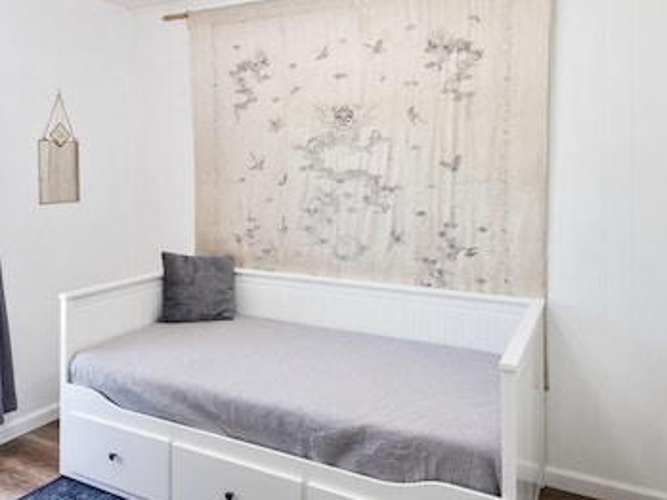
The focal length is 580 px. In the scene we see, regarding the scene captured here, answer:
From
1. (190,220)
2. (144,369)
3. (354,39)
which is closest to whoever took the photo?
(144,369)

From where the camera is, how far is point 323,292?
310cm

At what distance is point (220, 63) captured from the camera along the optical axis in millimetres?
3222

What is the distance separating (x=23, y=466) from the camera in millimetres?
2685

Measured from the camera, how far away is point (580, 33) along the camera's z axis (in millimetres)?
2542

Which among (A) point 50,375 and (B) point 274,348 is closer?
(B) point 274,348

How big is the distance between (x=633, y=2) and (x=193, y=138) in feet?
7.47

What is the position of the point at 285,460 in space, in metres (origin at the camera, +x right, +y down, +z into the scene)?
(-0.18, 0.74, 2.08)

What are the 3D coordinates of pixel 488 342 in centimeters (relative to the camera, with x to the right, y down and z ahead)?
(69, 41, 275)

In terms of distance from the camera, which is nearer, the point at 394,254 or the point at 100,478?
the point at 100,478

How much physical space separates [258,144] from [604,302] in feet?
6.06

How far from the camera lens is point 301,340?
9.20 feet

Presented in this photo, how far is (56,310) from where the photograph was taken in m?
3.17

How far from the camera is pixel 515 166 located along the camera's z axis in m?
2.66

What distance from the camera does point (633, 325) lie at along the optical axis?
256cm

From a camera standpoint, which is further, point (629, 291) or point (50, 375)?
point (50, 375)

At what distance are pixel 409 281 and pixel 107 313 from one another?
149 cm

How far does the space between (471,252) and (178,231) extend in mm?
1753

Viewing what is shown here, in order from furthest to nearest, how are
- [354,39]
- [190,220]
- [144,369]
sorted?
[190,220] > [354,39] > [144,369]

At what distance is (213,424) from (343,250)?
1.17 meters

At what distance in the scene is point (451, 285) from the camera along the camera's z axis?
282 cm

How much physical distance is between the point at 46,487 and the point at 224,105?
6.94 ft

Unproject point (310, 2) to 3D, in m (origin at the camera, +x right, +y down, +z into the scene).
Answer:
(-0.13, -1.32, 2.97)
